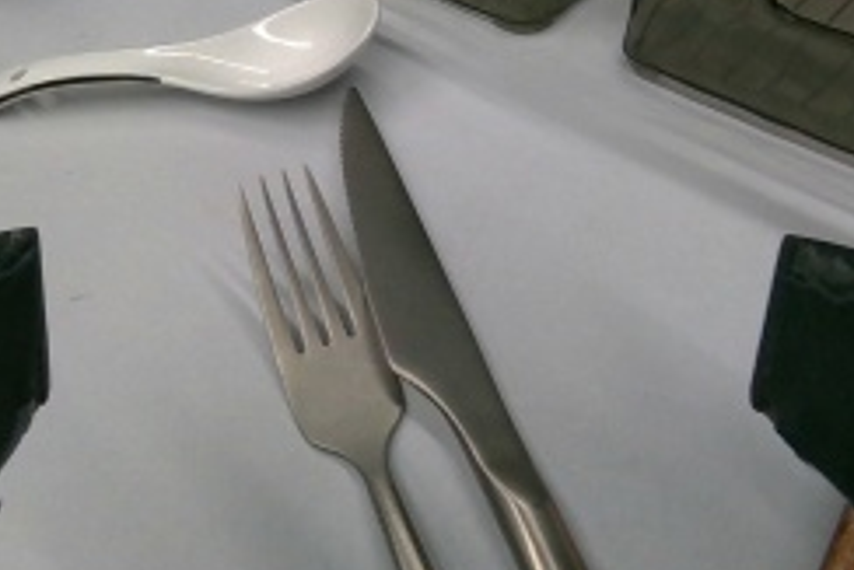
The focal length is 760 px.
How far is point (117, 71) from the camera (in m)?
0.231
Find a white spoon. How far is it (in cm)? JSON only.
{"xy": [267, 61], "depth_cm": 22.6}
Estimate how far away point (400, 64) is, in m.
0.235
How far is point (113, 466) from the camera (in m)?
0.155
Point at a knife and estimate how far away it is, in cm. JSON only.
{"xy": [439, 361], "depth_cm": 15.9}
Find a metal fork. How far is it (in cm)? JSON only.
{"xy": [344, 396], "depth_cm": 15.7}
